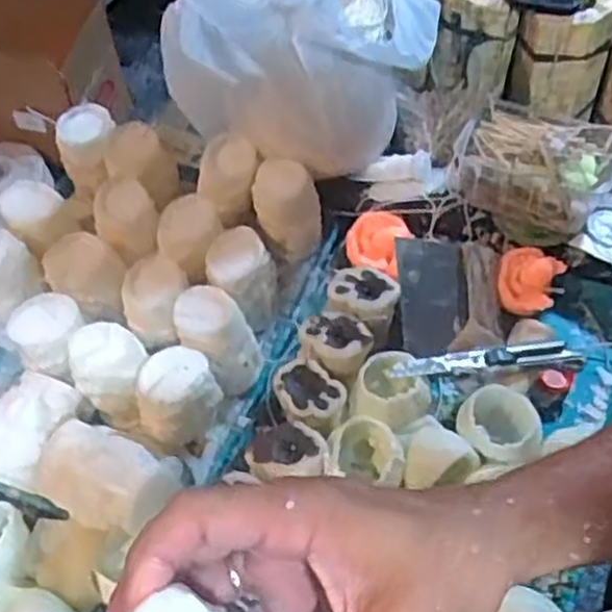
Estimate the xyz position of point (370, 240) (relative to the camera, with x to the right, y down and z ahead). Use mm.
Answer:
(70, -69, 845)

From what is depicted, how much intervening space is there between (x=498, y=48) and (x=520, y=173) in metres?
0.154

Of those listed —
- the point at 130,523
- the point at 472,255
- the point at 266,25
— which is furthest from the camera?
the point at 472,255

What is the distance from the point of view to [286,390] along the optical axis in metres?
0.717

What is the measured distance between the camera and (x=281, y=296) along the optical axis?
2.842 feet

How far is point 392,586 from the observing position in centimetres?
26.2

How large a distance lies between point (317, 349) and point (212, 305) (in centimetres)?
11.3

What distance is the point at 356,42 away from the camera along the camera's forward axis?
29.61 inches

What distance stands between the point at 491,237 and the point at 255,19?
1.084ft

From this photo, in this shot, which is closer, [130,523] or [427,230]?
[130,523]

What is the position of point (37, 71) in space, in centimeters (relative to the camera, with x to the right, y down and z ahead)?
(-60.9, -53.0, 187.8)

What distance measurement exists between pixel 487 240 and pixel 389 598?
0.637 meters

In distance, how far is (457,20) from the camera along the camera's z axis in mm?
856

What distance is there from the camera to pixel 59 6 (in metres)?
1.947

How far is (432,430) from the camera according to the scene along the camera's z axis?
2.326 ft

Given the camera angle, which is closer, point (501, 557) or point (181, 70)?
point (501, 557)

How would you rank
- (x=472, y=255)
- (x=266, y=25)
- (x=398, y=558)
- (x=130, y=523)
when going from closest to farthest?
(x=398, y=558) < (x=130, y=523) < (x=266, y=25) < (x=472, y=255)

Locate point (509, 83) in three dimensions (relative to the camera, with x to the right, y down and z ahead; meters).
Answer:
(0.242, -0.261, 0.936)

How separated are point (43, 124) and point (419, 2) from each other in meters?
1.272

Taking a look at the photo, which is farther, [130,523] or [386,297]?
[386,297]

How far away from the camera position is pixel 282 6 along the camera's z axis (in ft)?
2.334

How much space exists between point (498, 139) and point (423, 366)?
0.268m

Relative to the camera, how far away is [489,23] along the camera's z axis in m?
0.850
